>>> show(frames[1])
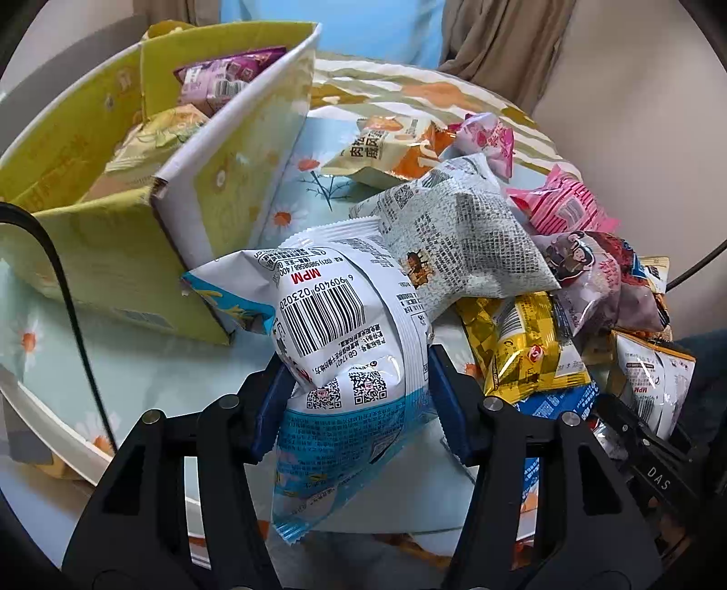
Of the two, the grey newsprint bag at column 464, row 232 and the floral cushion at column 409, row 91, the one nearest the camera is the grey newsprint bag.
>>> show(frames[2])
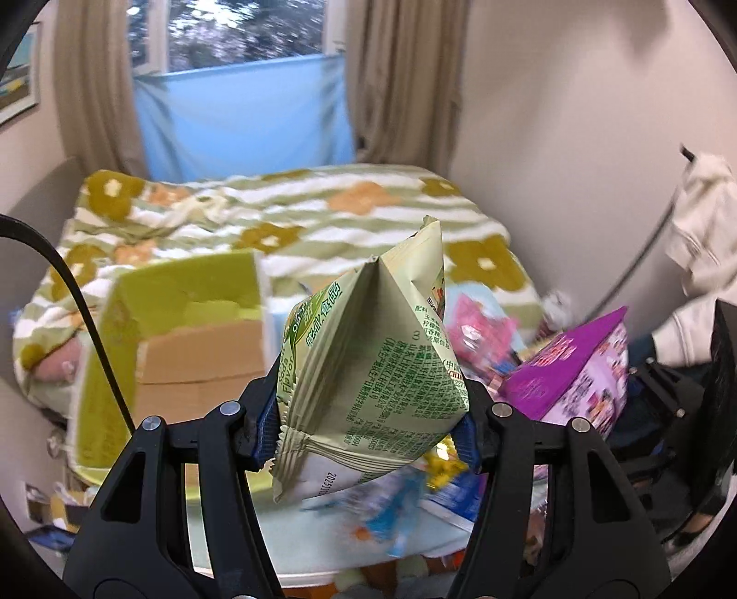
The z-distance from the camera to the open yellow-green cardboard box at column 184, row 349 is thirty-six centimetres.
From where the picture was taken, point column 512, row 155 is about ninety-eight centimetres away.
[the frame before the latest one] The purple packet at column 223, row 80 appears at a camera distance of nineteen centimetres.
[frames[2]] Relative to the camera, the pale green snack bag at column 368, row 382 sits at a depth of eight centimetres.
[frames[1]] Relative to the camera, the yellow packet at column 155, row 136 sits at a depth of fourteen centimetres.
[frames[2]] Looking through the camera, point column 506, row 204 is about one hundred ten centimetres away.
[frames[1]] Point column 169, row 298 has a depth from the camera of ten centimetres.
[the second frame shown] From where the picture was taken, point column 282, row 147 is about one hundred thirty-six centimetres away.
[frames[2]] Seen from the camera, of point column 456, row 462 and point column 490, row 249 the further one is point column 490, row 249.
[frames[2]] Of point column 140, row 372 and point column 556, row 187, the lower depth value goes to point column 140, row 372.
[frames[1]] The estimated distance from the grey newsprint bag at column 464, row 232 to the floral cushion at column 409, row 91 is eighty-eight centimetres.
